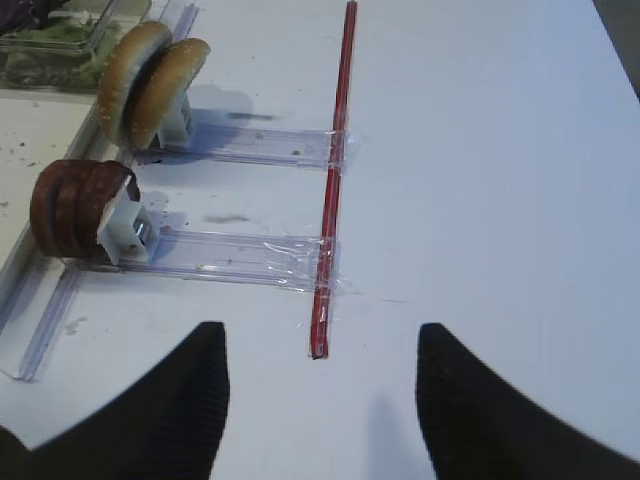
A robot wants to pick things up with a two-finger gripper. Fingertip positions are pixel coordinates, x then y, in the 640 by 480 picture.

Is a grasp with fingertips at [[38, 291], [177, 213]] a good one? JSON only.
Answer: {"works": false, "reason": "slips"}

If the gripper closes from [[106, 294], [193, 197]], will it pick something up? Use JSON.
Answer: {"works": false, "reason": "slips"}

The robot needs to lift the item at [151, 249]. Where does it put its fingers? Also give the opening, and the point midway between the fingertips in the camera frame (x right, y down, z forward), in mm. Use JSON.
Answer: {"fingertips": [[19, 251], [160, 186]], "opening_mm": 90, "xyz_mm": [-145, -5, 311]}

